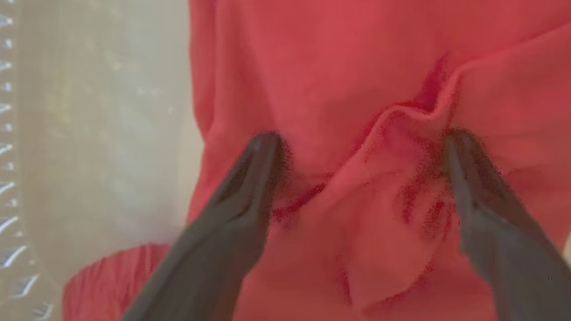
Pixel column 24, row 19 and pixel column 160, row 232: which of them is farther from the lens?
Pixel column 160, row 232

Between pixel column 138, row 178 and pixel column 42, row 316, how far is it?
Approximately 5.6 centimetres

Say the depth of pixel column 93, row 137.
Approximately 13.4 centimetres

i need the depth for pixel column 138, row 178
Approximately 13.9 centimetres

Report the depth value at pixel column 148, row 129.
Approximately 13.2 centimetres

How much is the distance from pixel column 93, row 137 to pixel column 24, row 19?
Approximately 3.6 centimetres

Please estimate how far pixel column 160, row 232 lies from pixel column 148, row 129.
Approximately 3.6 centimetres

